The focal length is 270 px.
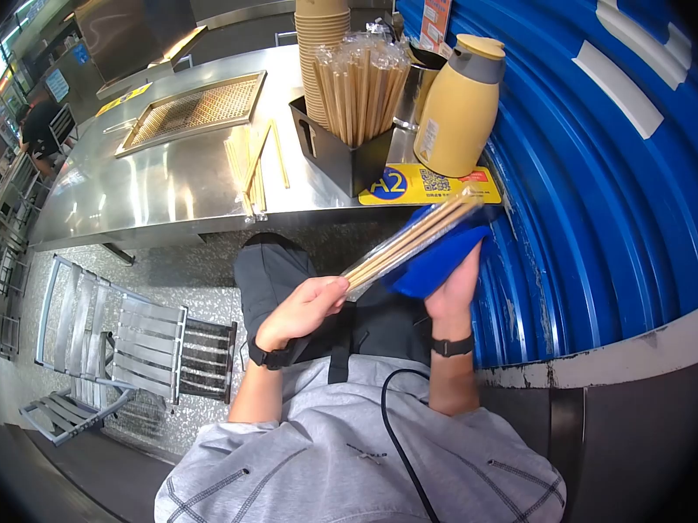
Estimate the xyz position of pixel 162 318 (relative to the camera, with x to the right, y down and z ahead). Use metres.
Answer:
(-0.566, 0.184, 0.660)

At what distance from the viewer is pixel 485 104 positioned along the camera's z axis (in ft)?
1.199

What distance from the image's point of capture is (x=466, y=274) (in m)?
0.320

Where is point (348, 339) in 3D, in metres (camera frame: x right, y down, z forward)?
(0.000, 0.151, 0.502)

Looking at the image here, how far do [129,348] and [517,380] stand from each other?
1.068 m

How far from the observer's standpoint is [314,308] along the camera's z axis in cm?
32.7

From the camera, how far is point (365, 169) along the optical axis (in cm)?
44.7

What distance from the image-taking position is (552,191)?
33.7cm

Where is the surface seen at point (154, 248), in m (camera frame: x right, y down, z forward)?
(-1.109, -0.060, 1.233)

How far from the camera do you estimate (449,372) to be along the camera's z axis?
354 mm

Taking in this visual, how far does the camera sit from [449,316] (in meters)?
0.345

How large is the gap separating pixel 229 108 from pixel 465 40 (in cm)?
65.4

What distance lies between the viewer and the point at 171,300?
110.4cm

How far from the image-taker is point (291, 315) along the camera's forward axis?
13.06 inches

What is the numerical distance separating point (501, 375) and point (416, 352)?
0.223 metres

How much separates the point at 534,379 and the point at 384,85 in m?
0.543

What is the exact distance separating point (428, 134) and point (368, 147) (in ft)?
0.454
